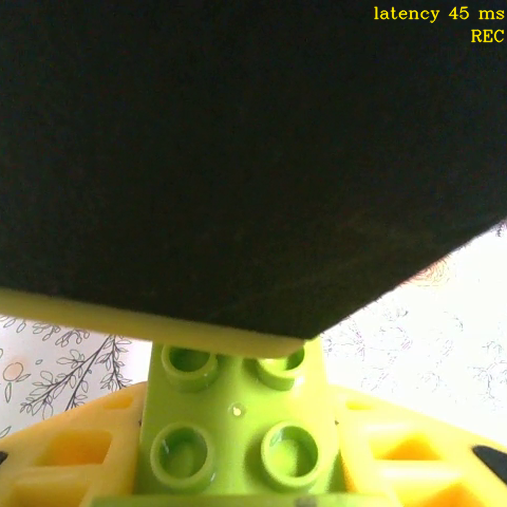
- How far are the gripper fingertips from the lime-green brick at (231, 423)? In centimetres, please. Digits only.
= 2.5
